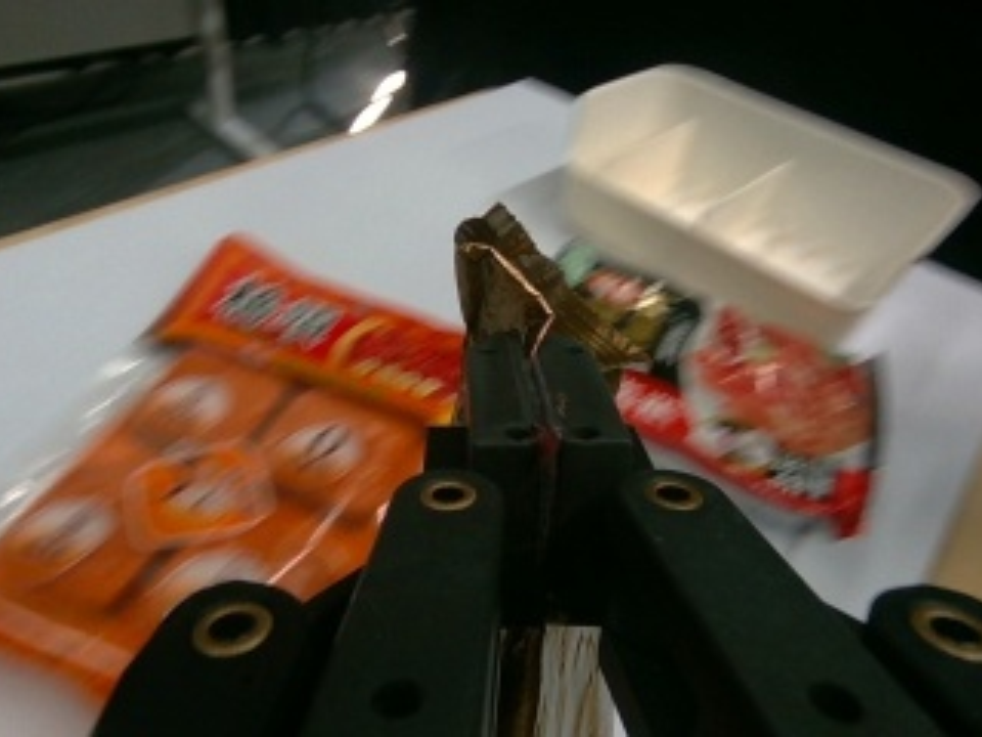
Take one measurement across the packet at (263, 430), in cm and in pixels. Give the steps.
True span ≈ 24.3 cm
Edge pixels: (36, 662), (386, 305)
Apparent span = √((386 − 36)² + (662 − 305)²) = 500 px
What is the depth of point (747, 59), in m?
0.957
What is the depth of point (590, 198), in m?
0.464
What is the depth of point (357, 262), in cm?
44.0
